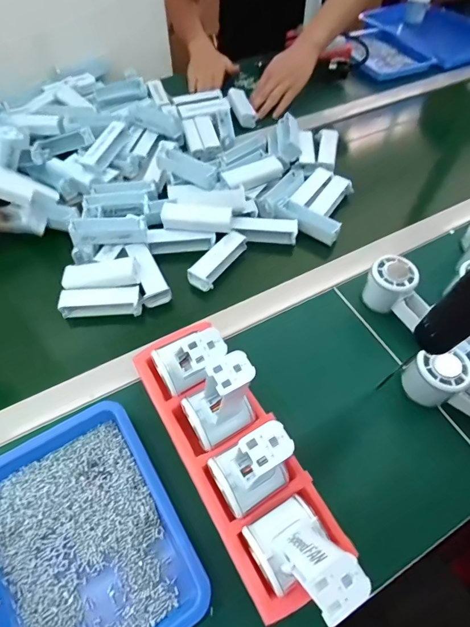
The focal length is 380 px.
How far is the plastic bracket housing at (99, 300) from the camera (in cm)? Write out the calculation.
Edges: (57, 305), (141, 301)
Real size ≈ 11.1 cm
Apparent size = √((141 - 57)² + (305 - 301)²) = 84 px
Distance = focal length × real size / apparent size = 380 × 11.1 / 84 = 50.2 cm
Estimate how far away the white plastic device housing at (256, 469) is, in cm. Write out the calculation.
Edges: (220, 491), (293, 441)
Real size ≈ 7.1 cm
Apparent size = √((293 - 220)² + (491 - 441)²) = 88 px
Distance = focal length × real size / apparent size = 380 × 7.1 / 88 = 30.7 cm
